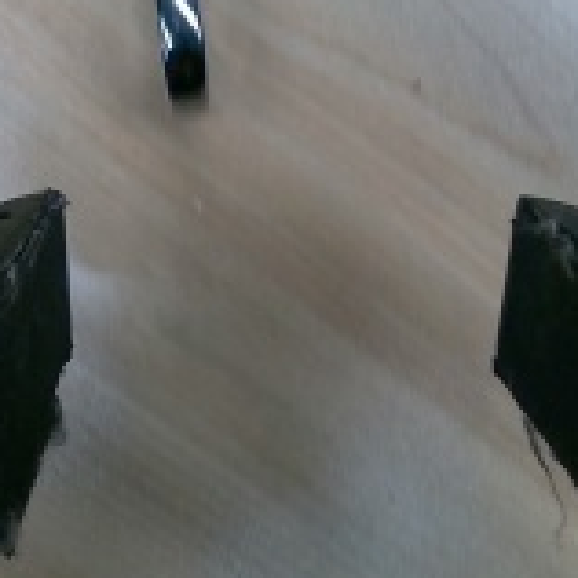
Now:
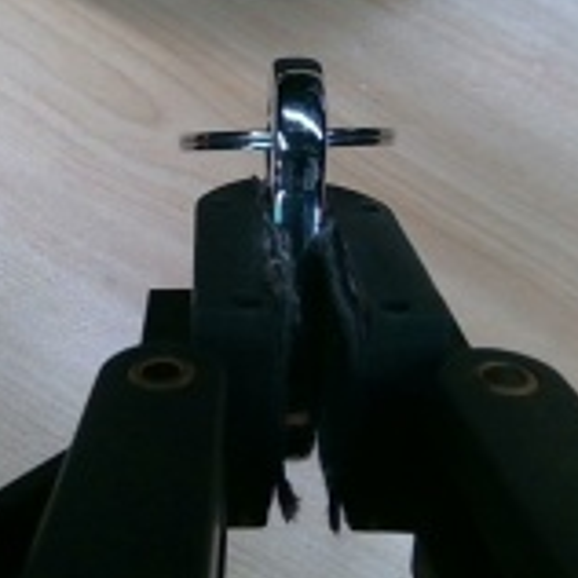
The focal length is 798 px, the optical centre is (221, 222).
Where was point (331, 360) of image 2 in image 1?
on the gripper
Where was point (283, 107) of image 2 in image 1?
moved
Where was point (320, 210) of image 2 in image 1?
on the gripper
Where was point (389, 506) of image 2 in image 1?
on the gripper
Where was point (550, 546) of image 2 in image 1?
on the gripper
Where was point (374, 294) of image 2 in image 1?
on the gripper
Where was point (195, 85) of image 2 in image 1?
out of view
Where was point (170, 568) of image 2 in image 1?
on the gripper
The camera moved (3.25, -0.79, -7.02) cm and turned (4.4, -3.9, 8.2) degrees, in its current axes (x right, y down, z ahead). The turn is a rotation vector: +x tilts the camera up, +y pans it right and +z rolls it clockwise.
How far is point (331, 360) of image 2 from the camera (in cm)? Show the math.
Same point in image 1: it moves with the camera, so can't triangulate
Depth ~ 8.4 cm
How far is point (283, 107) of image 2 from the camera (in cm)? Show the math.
Same point in image 1: it moved, so can't triangulate
Depth ~ 8.0 cm
